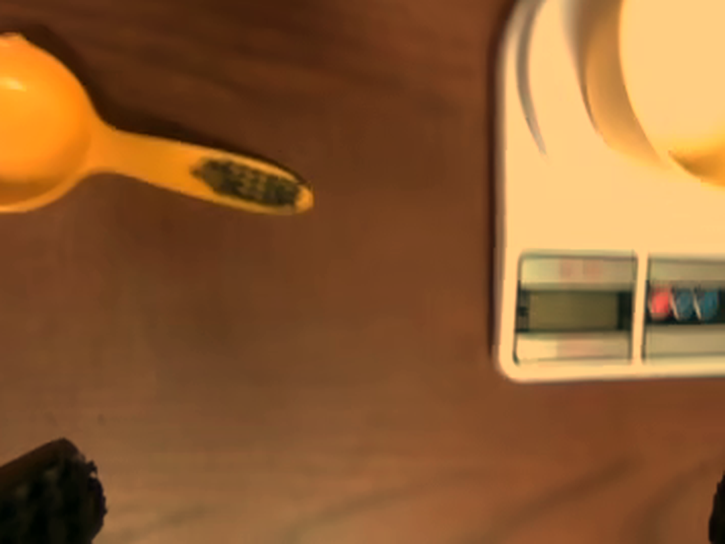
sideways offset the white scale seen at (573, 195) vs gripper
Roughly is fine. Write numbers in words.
Eight centimetres right.

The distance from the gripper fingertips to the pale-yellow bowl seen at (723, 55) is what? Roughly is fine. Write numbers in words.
Thirty-two centimetres.

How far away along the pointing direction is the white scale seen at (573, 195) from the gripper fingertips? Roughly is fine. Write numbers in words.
Twenty-three centimetres.

